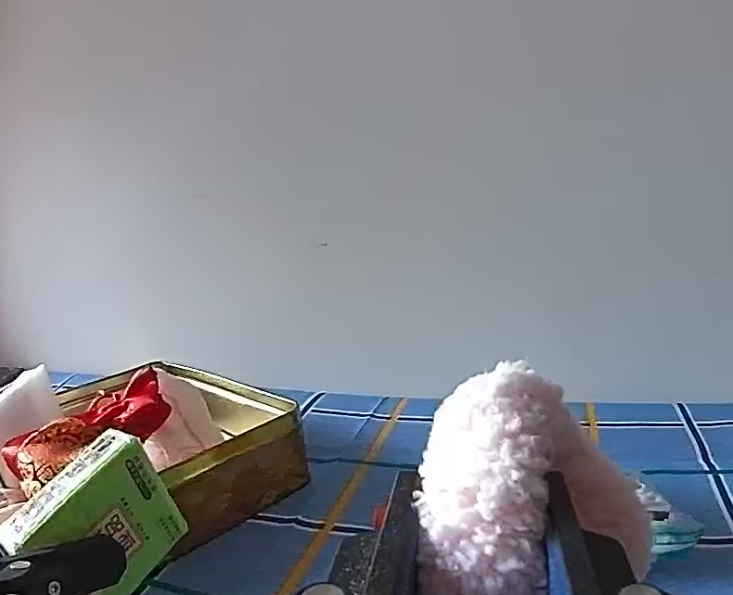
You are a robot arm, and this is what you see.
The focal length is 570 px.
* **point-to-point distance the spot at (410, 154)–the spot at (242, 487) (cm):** 28.1
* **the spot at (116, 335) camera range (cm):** 59.3
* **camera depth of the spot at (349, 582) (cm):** 8.5
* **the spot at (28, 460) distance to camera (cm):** 26.5
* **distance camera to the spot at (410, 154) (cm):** 44.8
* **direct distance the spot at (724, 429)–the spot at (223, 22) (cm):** 55.2
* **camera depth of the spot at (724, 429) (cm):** 36.0
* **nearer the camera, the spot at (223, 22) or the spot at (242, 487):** spot at (242, 487)
